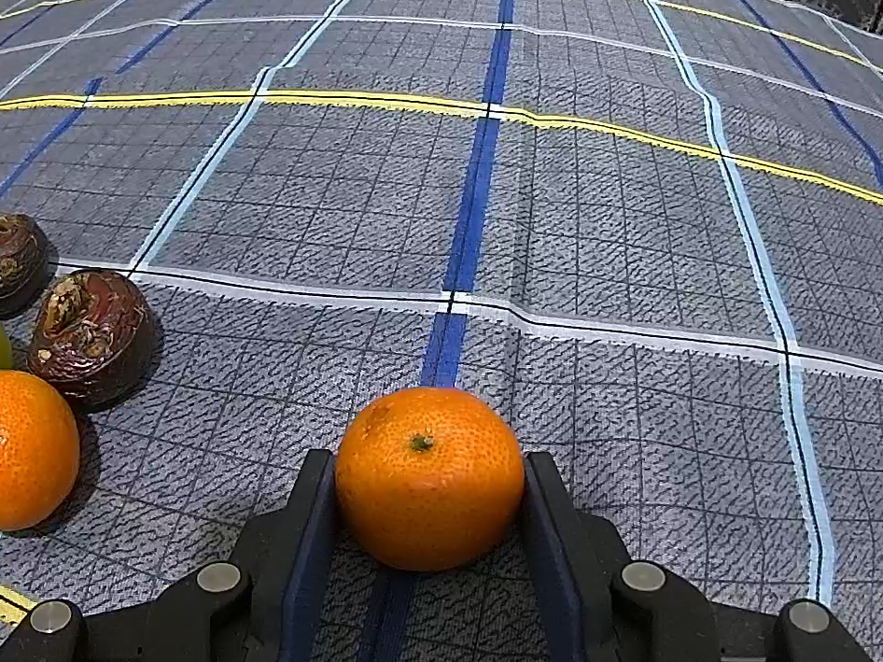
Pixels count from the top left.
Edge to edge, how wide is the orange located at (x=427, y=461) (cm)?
about 4 centimetres
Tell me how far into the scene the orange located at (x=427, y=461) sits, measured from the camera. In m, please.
about 0.10 metres
